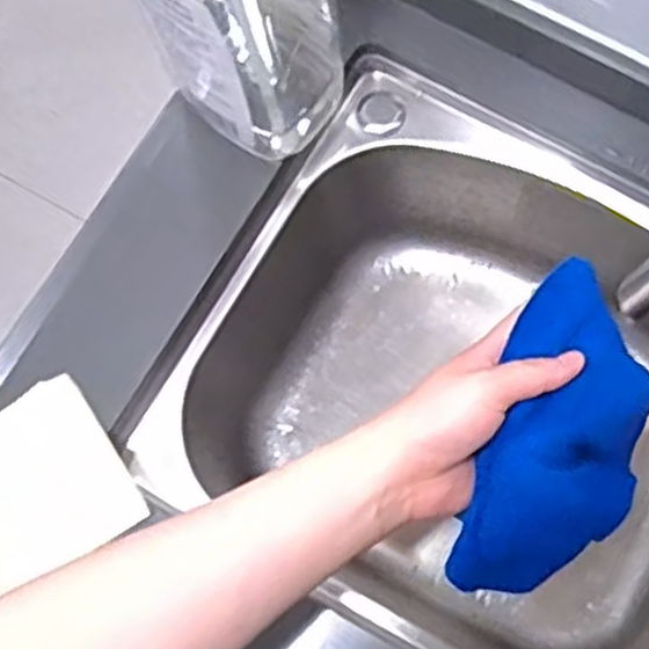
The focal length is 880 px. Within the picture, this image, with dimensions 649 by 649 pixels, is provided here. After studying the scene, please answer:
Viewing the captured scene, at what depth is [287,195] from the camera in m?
0.710

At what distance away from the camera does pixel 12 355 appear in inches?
26.27

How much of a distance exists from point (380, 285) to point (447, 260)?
0.073 m

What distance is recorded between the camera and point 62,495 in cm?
65.8

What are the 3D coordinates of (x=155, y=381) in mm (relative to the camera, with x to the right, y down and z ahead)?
(-122, 43, 671)

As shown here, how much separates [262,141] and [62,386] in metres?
0.227

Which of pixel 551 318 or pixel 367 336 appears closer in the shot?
pixel 551 318

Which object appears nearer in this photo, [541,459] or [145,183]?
[541,459]

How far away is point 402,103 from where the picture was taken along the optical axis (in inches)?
28.75

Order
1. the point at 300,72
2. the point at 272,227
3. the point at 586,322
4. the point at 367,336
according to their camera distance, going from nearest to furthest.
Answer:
the point at 586,322 → the point at 300,72 → the point at 272,227 → the point at 367,336

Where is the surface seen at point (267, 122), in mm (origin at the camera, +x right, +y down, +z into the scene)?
(-38, -142, 643)

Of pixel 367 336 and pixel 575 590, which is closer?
pixel 575 590

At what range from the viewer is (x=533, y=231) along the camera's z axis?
799 mm

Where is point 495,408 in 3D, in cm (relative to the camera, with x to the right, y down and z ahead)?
(8.6, 4.2, 43.2)

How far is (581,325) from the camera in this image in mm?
472

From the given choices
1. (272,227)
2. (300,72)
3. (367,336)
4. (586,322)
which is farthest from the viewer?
(367,336)

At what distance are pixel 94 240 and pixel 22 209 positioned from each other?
46.49 inches

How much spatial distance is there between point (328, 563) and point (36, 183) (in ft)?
4.934

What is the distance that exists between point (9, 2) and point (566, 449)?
155.6 centimetres

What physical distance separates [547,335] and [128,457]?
13.02 inches

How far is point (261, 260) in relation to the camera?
0.713 meters

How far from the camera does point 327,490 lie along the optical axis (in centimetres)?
42.0

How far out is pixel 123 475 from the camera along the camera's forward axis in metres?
0.646
